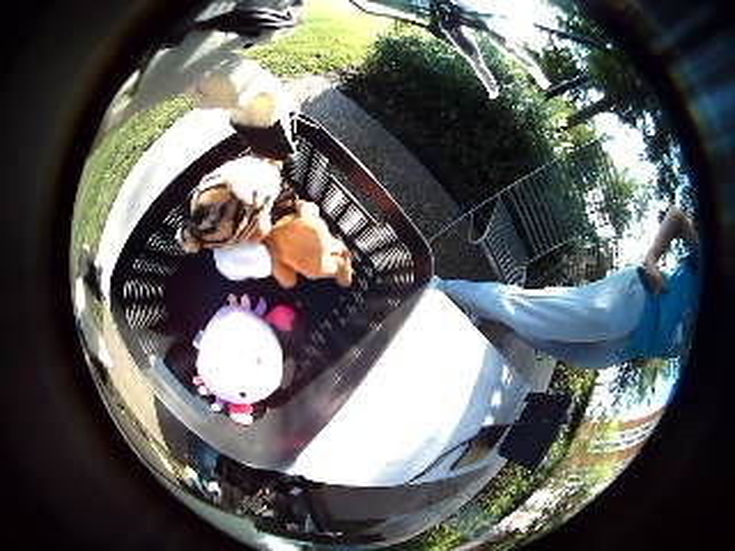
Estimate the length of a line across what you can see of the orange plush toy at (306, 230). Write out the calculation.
Actual size ≈ 9.6 cm
Opposite edges: (306, 202), (308, 276)
Size in pixels = √((308 − 306)² + (276 − 202)²) = 74 px
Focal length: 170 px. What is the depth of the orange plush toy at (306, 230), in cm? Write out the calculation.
Distance = focal length × actual size / size in pixels = 170 × 9.6 / 74 = 22.1 cm
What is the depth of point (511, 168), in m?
0.94
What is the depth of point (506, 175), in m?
0.99
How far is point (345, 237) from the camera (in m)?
0.31
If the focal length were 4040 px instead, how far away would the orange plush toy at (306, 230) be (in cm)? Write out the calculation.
Distance = focal length × actual size / size in pixels = 4040 × 9.6 / 74 = 524.1 cm
